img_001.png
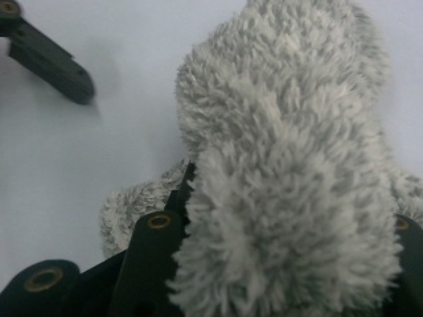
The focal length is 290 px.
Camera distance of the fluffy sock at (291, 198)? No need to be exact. 6 cm.
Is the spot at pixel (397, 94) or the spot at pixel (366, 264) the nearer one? The spot at pixel (366, 264).
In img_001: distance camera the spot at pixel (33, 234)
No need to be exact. 13 cm.
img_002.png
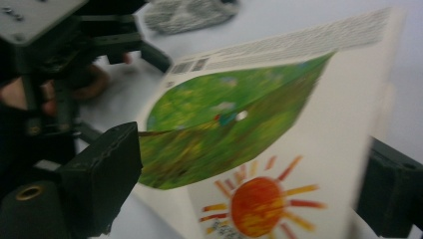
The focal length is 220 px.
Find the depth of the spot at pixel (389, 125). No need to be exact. 12 cm.
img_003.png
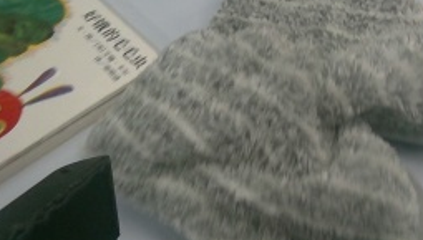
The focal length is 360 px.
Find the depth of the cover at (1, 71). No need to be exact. 20 cm.
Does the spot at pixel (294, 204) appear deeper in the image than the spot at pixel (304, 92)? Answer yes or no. No.
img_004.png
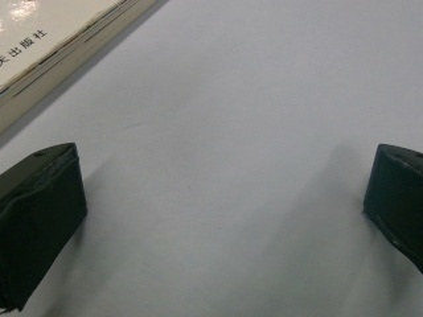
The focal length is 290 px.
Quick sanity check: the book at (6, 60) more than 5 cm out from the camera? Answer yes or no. Yes.
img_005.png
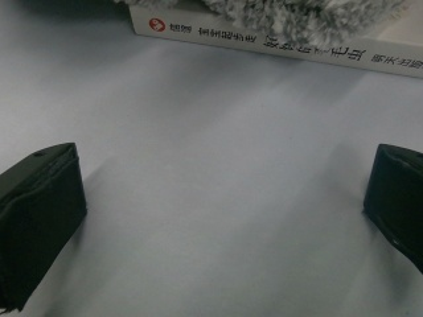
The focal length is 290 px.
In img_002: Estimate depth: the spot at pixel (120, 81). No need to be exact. 28 cm.
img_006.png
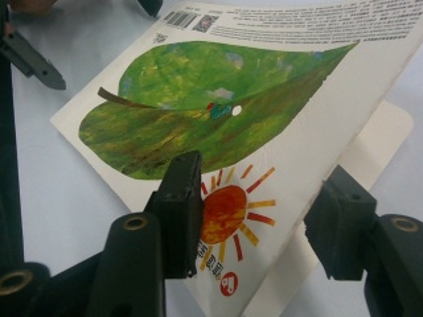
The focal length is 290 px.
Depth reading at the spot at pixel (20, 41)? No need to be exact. 18 cm.
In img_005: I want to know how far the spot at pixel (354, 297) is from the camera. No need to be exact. 9 cm.
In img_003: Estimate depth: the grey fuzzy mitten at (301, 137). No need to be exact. 15 cm.
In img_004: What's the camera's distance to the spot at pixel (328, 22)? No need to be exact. 13 cm.
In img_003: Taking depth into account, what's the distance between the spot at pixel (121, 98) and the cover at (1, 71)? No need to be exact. 7 cm.
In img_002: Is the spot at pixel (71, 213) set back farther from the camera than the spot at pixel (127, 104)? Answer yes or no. No.
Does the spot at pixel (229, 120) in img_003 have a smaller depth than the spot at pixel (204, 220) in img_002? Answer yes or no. No.
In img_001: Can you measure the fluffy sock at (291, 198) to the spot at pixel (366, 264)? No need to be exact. 2 cm.
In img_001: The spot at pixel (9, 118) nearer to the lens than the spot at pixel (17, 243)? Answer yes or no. No.
